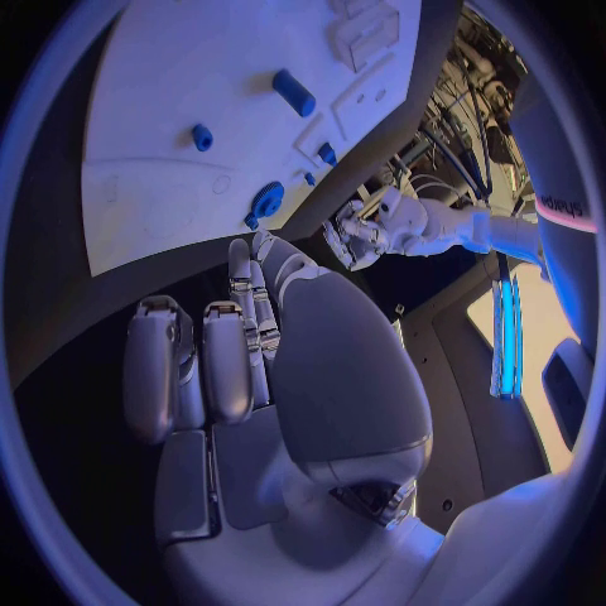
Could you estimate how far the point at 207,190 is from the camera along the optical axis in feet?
0.523

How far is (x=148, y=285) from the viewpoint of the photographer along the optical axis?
19.6 centimetres

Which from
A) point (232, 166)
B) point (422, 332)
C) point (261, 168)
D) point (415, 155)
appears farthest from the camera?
point (422, 332)

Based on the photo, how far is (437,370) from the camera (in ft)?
5.244

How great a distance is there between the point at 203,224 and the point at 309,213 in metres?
0.386

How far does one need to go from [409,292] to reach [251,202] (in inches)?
126.52

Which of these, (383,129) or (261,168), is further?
(383,129)

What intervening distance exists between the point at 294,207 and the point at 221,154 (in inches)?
10.41

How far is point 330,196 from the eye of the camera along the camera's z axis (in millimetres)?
500

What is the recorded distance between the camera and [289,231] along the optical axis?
20.65 inches

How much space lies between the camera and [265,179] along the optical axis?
8.67 inches

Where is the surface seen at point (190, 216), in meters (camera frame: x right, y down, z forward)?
(-0.130, -0.083, 0.170)

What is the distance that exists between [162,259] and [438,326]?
295.9cm

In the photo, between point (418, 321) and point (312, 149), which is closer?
point (312, 149)

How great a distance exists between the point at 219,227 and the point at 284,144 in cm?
13.6

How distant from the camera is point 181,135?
0.294ft

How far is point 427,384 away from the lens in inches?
62.47

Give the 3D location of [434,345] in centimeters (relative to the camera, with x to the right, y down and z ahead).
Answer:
(188.8, 47.7, 187.6)

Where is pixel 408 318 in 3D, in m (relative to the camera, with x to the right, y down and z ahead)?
(2.022, 0.243, 2.739)

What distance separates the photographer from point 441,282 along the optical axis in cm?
243.4

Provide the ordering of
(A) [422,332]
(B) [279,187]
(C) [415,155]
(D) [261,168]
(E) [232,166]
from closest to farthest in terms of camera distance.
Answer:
(E) [232,166] → (D) [261,168] → (B) [279,187] → (C) [415,155] → (A) [422,332]

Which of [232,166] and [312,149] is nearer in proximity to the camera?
[232,166]

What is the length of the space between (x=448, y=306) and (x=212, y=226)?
3160mm
